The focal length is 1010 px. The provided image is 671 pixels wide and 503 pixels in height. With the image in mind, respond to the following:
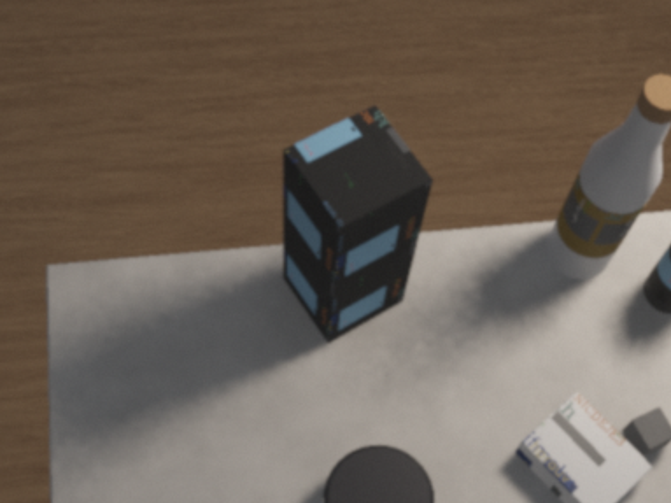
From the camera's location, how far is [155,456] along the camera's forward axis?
791 mm

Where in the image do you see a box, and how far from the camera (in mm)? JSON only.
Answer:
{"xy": [582, 460], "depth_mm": 775}

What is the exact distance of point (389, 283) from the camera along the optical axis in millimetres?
810

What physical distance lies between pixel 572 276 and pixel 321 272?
0.252 meters

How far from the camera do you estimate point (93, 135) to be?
1.804 m

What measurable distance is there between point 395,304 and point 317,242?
151 mm

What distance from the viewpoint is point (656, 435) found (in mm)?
788

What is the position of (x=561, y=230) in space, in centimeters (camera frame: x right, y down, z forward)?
(19.3, -1.8, 85.1)

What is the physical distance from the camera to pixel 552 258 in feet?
2.905

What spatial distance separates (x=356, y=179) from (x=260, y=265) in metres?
0.211

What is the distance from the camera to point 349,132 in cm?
70.8

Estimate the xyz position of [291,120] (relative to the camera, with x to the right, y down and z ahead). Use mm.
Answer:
(-78, -236, 1842)

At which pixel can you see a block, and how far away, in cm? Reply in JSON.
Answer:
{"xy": [649, 432], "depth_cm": 78.9}

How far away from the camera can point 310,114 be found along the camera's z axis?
6.068 feet

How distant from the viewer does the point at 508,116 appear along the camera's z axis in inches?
73.71
